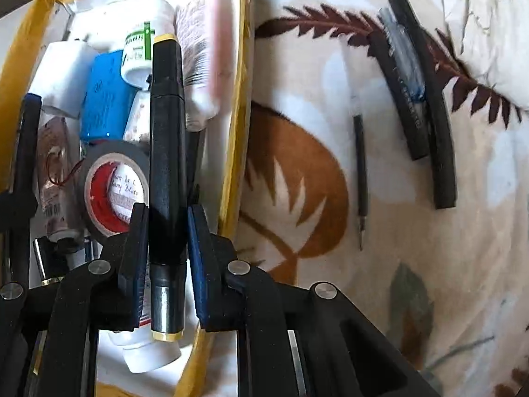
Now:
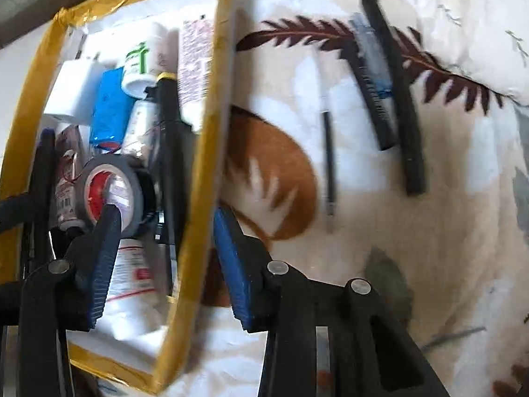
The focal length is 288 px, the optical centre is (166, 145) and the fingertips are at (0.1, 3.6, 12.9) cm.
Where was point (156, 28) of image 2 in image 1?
[163, 6]
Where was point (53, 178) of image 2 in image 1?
[38, 179]
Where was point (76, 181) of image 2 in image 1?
[66, 183]
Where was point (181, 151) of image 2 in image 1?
[195, 152]
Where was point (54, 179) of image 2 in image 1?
[39, 181]
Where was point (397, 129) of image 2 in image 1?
[428, 138]
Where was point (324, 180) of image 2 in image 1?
[354, 191]
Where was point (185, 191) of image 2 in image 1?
[204, 198]
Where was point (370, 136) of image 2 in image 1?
[401, 145]
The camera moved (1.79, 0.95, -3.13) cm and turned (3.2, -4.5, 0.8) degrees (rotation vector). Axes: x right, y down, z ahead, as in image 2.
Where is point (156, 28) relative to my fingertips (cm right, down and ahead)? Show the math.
In image 1: (163, 6)
Lens distortion: significant, but it mostly cancels in the depth
Corrected for the turn = (163, 6) rotated by (-3.2, 4.5, -0.8) degrees = (184, 25)
Shift in x = 184 - 156 = 28 px
Pixels from centre = 184 - 166 = 18 px
Depth = (focal length * move right - pixels from centre * move ahead) / shift = (288 * 1.79 - 18 * (-3.13)) / 28 = (515.52 - (-56.34)) / 28 = 571.86 / 28 = 20.4 cm
Right of the camera ~ -0.8 cm
Down from the camera ~ -8.8 cm
From the fingertips = (right, down, depth) - fingertips = (-0.8, -8.8, 20.4) - (0.1, 3.6, 12.9) = (-0.9, -12.4, 7.5) cm
If I closed now, would that point be between the fingertips? no
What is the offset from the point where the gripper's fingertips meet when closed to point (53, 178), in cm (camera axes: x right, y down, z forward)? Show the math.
In image 1: (38, 179)
Lens distortion: small
Corrected for the turn = (38, 179) rotated by (-3.2, 4.5, -0.8) degrees = (64, 196)
Shift in y = 196 - 178 = 18 px
Pixels from centre = 196 - 145 = 51 px
Depth = (focal length * move down - pixels from centre * move ahead) / shift = (288 * 0.95 - 51 * (-3.13)) / 18 = (273.6 - (-159.63)) / 18 = 433.23 / 18 = 24.1 cm
Right of the camera ~ -10.0 cm
Down from the camera ~ 2.9 cm
From the fingertips = (right, down, depth) - fingertips = (-10.0, 2.9, 24.1) - (0.1, 3.6, 12.9) = (-10.1, -0.7, 11.2) cm
If I closed now, would that point be between the fingertips? no
